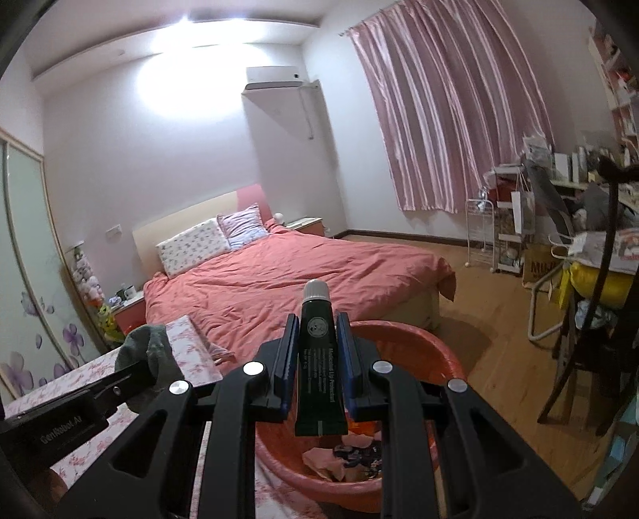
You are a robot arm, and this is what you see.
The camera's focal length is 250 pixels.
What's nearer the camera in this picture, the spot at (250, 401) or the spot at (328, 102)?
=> spot at (250, 401)
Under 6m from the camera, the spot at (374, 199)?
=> Yes.
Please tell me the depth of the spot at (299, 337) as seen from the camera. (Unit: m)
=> 0.11
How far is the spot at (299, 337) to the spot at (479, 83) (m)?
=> 2.26
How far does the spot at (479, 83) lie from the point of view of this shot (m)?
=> 1.26
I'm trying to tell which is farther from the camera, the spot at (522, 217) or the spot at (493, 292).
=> spot at (493, 292)
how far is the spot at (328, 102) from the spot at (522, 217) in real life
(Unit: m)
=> 2.61
